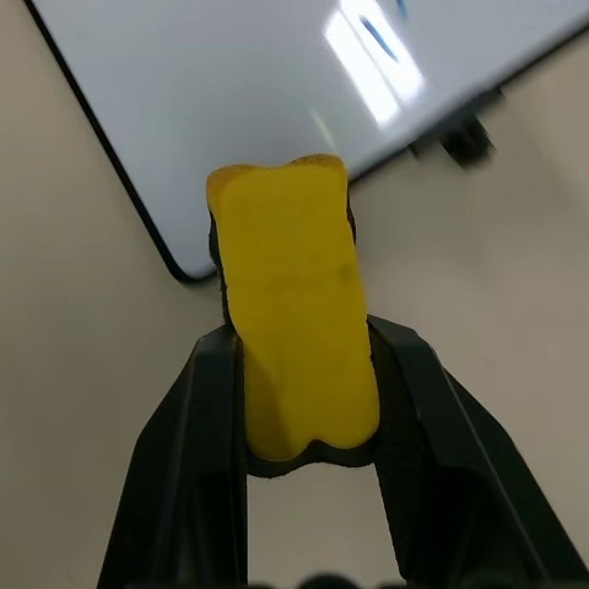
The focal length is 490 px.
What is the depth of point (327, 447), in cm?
7.9
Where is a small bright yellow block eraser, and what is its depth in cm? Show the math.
Position in the image: (295, 293)
Endpoints: (231, 317), (364, 298)
Size in the image = √((364 − 231)² + (317 − 298)²) = 134 px
Real size ≈ 2.4 cm
Distance = focal length × real size / size in the image = 490 × 2.4 / 134 = 8.8 cm
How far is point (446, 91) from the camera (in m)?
0.17
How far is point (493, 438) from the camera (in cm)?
6.5
